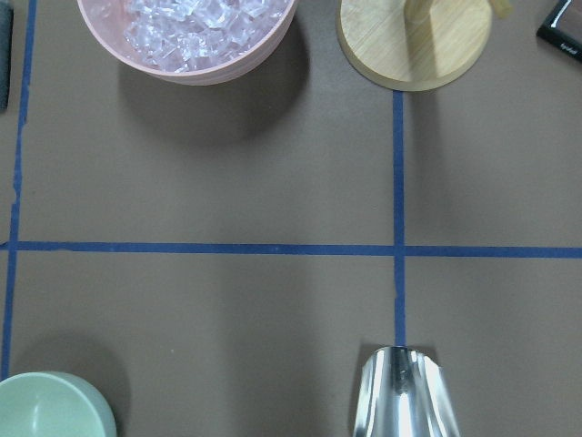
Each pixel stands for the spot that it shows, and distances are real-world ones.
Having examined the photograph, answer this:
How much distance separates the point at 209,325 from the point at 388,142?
0.255 metres

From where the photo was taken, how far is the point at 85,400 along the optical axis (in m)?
0.377

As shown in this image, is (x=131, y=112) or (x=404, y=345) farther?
(x=131, y=112)

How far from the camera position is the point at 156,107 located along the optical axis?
0.444m

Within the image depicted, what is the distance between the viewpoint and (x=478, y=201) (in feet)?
1.325

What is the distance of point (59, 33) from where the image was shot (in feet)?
1.521

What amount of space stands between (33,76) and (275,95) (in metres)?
0.271

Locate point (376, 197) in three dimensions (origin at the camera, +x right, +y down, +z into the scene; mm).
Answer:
(83, -20, 414)

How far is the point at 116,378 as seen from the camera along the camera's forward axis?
16.69 inches

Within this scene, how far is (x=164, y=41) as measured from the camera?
398 millimetres

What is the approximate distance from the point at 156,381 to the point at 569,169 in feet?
1.478

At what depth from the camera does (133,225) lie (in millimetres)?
436

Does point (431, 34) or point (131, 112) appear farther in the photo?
point (131, 112)

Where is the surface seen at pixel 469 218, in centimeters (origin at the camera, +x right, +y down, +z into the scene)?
(17.0, 0.2, 40.3)

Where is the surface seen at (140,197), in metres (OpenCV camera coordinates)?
(-0.158, -0.021, 0.438)

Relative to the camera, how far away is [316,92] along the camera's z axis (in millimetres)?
429

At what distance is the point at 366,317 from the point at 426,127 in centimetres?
19.4

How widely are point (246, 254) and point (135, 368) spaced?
16.1cm

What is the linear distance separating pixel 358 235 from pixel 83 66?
0.347 meters

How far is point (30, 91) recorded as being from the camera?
46.1cm

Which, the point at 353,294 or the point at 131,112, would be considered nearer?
the point at 353,294
